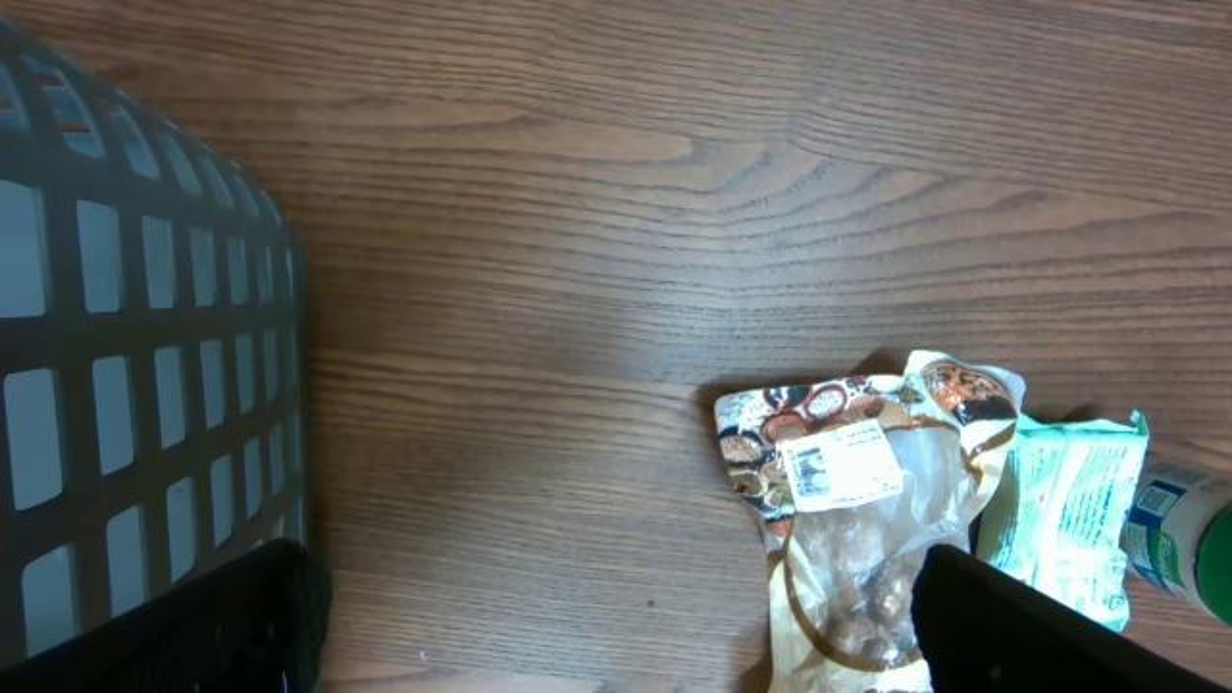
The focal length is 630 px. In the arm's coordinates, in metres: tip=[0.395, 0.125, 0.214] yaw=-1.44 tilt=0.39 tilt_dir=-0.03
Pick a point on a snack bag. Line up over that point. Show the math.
Snack bag: pixel (861, 455)
Going straight down, the gripper lands at: (587, 385)
Gap right in the image ≈ 0.126 m
Gap up in the image ≈ -0.027 m
Image right, in the arm's axes = (cos(yaw), sin(yaw)) = (cos(-1.44), sin(-1.44)) = (0.130, -0.991)
Image up, in the arm's axes = (-sin(yaw), cos(yaw)) = (0.991, 0.130)
Move = gap right · image right + gap up · image up = 0.126 · (0.130, -0.991) + (-0.027) · (0.991, 0.130) = (-0.010, -0.128) m
Target = tip + move = (0.395, 0.125) + (-0.010, -0.128) = (0.385, -0.003) m
Length of the move = √((-0.010)² + (-0.128)²) = 0.128 m
Already lined up (within 0.02 m)? 0.128 ≥ 0.02, so no
